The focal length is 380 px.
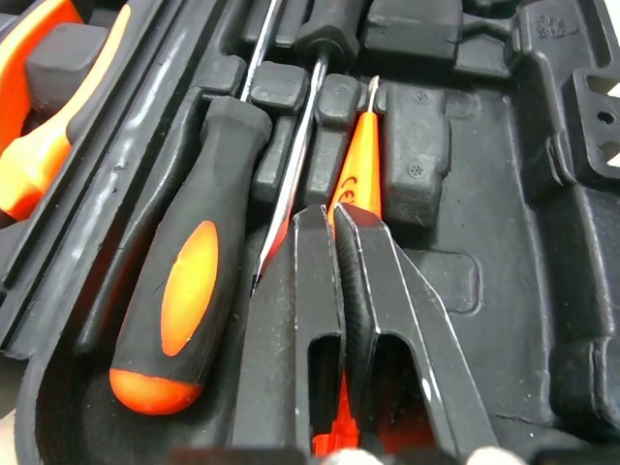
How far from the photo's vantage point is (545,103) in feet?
0.417

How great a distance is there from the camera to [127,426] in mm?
93

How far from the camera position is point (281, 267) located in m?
0.069

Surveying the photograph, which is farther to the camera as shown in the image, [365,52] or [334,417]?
[365,52]

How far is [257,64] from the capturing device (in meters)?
0.136

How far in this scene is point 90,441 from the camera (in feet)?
0.298

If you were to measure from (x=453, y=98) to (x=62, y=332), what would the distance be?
0.150m

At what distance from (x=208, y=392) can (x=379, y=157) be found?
0.083 meters

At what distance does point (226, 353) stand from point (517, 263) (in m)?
0.089

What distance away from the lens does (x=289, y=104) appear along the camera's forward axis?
0.410ft

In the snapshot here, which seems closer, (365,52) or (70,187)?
(70,187)

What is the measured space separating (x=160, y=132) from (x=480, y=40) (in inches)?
4.91

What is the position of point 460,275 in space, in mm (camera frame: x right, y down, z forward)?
(45, 13, 113)

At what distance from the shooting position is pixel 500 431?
93 millimetres

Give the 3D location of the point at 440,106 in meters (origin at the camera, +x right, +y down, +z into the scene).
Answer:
(0.042, -0.041, 0.123)

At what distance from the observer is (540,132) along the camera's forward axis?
0.126 meters

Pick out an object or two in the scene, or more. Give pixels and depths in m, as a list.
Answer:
- slim orange screwdriver (356, 161): 0.115 m
- larger screwdriver (185, 292): 0.090 m

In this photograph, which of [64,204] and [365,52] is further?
[365,52]
